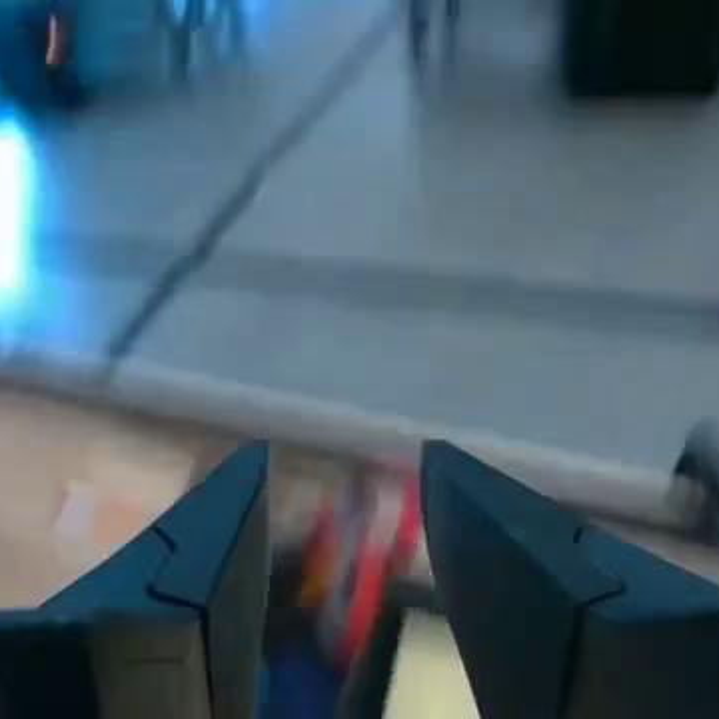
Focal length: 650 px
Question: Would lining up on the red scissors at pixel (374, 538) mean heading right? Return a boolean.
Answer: True

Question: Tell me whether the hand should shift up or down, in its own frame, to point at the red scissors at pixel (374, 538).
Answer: down

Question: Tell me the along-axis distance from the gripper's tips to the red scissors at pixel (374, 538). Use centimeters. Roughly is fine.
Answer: 25

